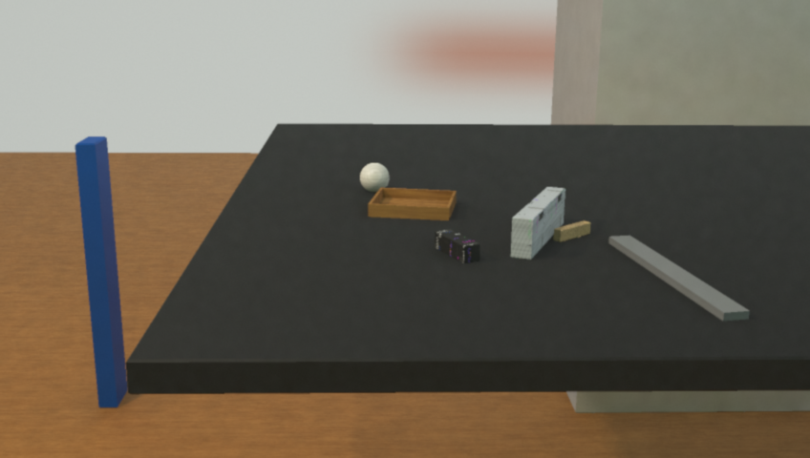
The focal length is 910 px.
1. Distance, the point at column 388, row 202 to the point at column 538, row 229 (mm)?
262 mm
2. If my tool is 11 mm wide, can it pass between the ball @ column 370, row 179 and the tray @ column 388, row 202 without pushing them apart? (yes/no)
yes
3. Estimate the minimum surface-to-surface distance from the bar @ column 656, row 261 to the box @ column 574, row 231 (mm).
36 mm
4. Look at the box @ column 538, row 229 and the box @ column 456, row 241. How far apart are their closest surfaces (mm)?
37 mm
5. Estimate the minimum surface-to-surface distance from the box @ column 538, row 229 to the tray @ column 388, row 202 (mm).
109 mm
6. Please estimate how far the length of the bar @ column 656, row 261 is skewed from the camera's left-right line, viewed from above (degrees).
78 deg
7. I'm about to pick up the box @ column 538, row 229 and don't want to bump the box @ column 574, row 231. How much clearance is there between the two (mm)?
5 mm
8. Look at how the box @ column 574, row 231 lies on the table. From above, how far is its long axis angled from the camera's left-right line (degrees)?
41 deg
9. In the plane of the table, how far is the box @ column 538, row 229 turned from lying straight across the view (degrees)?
68 deg
